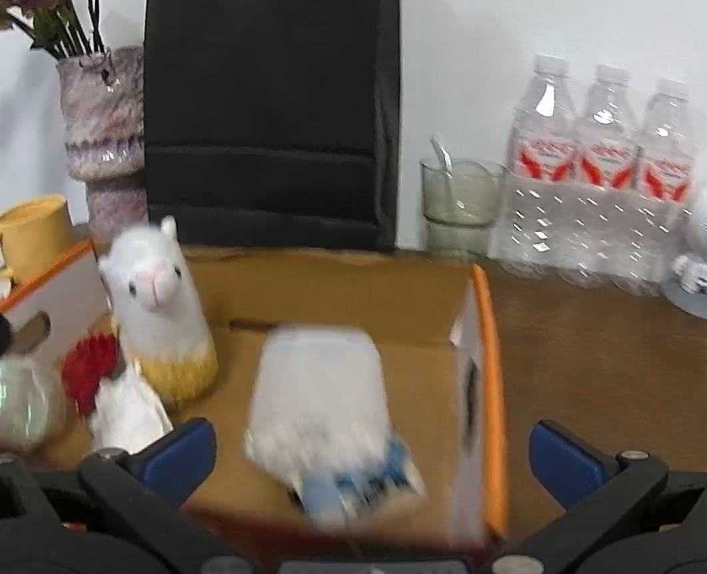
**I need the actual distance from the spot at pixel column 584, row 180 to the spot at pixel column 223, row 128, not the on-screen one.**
Straight line: 349 mm.

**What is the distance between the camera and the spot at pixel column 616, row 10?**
Roughly 390 mm from the viewpoint.

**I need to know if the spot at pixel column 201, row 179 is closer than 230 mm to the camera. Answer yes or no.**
No

